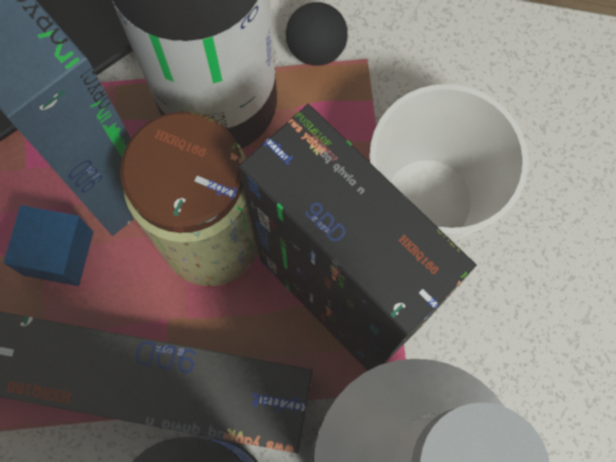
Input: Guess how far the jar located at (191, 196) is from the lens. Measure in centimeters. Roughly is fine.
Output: Approximately 39 centimeters.
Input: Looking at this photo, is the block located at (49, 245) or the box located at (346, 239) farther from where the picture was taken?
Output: The block.
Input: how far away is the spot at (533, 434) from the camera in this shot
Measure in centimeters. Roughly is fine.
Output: Approximately 20 centimeters.
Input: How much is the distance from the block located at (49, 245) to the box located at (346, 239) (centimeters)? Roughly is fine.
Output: Approximately 22 centimeters.
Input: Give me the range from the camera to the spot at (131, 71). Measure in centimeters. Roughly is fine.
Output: Approximately 55 centimeters.
